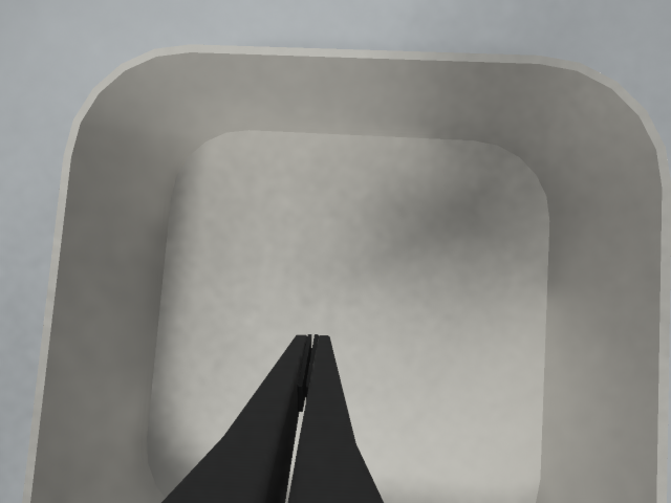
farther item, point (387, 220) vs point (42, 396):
point (387, 220)
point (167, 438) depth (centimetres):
22
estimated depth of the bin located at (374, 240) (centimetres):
22
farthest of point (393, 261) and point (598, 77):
point (393, 261)
